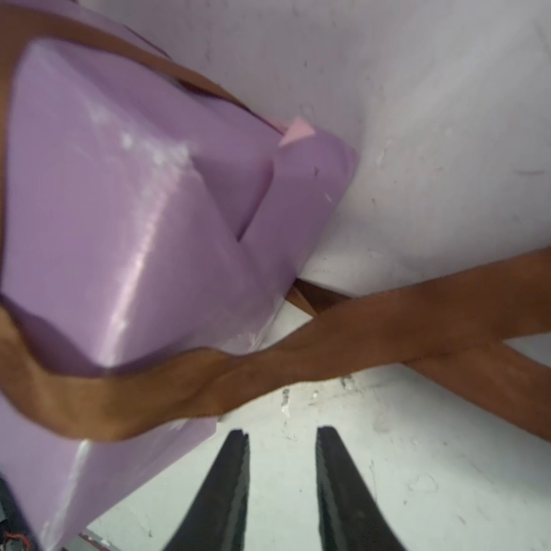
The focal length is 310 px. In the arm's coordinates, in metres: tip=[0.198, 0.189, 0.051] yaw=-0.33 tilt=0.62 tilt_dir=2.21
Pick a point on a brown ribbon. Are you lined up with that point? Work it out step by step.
Brown ribbon: pixel (438, 324)
Spot straight below the gripper: (328, 387)
Error right in the picture ≈ 0.039 m
Error up in the picture ≈ 0.034 m
Picture right, in the arm's axes = (cos(yaw), sin(yaw)) = (cos(-0.33), sin(-0.33)) = (0.946, -0.324)
Picture up, in the arm's axes = (-sin(yaw), cos(yaw)) = (0.324, 0.946)
Move = error right · picture right + error up · picture up = 0.039 · (0.946, -0.324) + 0.034 · (0.324, 0.946) = (0.048, 0.020) m
New position = tip + move = (0.198, 0.189) + (0.048, 0.020) = (0.246, 0.209) m
Distance to move = √(0.048² + 0.020²) = 0.052 m
Lined up (within 0.02 m)? 0.052 ≥ 0.02, so no
